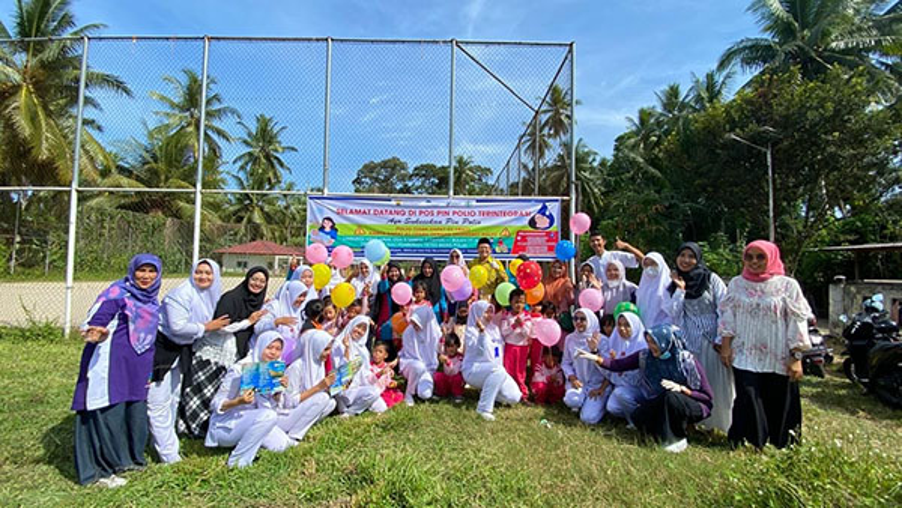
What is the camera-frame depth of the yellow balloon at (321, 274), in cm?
493.4
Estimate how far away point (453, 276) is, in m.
4.828
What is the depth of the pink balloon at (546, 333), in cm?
443.0
